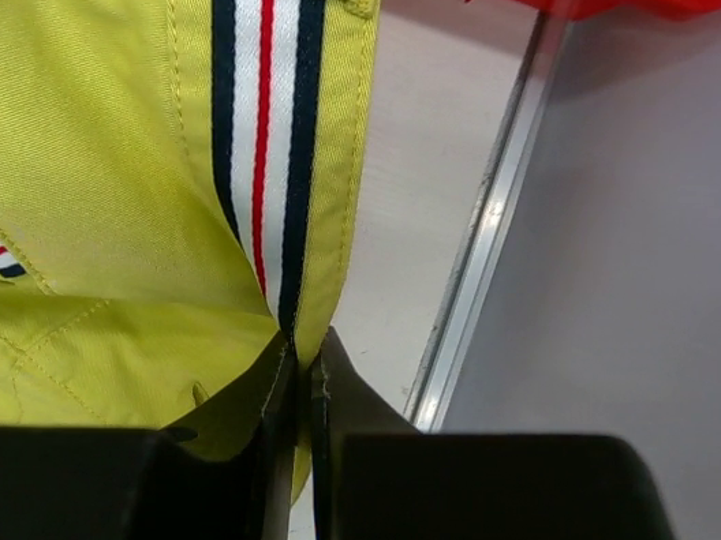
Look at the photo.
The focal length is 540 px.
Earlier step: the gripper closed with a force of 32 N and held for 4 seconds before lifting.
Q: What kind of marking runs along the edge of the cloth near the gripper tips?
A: It has a band of navy, white and red stripes running lengthwise.
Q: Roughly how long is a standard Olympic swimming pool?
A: 50 metres
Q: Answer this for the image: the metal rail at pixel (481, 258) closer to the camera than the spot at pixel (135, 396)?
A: no
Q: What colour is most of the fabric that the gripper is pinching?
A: The fabric is mostly yellow.
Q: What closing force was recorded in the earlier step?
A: 32 N
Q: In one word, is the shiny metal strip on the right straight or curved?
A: Straight
